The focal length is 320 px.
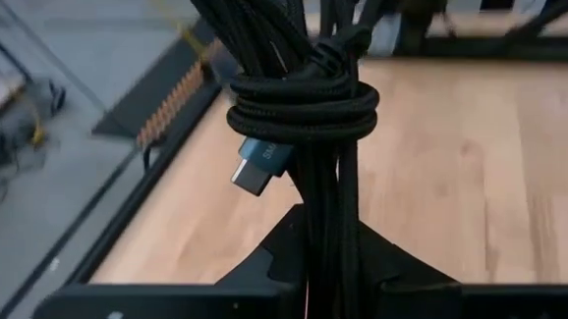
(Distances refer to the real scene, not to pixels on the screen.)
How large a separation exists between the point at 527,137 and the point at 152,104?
219.0 cm

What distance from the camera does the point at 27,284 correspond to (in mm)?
1464

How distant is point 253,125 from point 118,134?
7.458 ft

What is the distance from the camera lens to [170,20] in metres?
3.110

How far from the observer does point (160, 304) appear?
35 mm

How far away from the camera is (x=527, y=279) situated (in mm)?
338

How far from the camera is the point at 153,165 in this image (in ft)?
1.791

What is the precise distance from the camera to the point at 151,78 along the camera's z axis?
2448 millimetres

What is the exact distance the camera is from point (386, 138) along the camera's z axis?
1.675 feet

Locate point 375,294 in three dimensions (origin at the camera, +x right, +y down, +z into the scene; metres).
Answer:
(0.018, 0.026, 0.061)

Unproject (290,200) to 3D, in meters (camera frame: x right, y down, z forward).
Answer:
(0.010, 0.061, 0.468)

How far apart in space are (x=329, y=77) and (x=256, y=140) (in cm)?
2.4

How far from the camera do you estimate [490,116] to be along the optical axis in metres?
0.498

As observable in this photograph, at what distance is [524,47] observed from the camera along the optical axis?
0.563m

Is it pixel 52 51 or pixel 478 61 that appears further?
pixel 52 51

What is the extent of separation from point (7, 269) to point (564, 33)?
7.309ft

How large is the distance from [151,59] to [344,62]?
2918 mm

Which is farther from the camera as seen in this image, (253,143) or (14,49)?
(14,49)

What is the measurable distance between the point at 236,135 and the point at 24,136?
2.466 m

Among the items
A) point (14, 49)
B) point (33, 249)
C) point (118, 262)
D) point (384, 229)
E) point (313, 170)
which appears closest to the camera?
point (313, 170)

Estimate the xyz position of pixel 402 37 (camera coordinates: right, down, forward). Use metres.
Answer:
(0.230, -0.237, 0.620)

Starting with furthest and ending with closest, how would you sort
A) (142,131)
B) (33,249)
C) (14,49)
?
(14,49) > (142,131) > (33,249)

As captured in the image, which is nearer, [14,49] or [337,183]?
[337,183]
